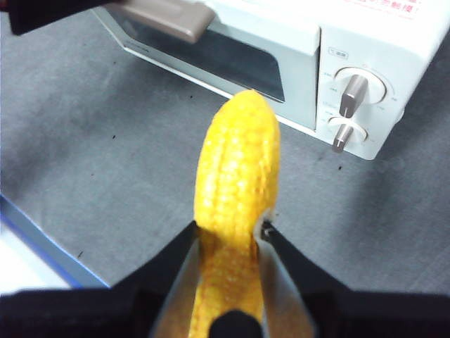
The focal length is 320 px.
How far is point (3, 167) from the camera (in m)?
0.47
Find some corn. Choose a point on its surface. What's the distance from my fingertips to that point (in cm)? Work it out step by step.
Where the fingertips would meet: at (230, 229), depth ≈ 13.4 cm
Corn: at (236, 184), depth ≈ 11.6 cm
Forward = object depth - fingertip depth = 11.6 - 13.4 = -1.8 cm
Right of the fingertips ≈ 0.2 cm
Down from the fingertips ≈ -2.0 cm
Straight-line distance = √(forward² + right² + down²) = √((-1.8)² + 0.2² + (-2.0)²) = 2.7 cm
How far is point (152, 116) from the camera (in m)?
0.44
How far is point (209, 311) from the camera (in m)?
0.12
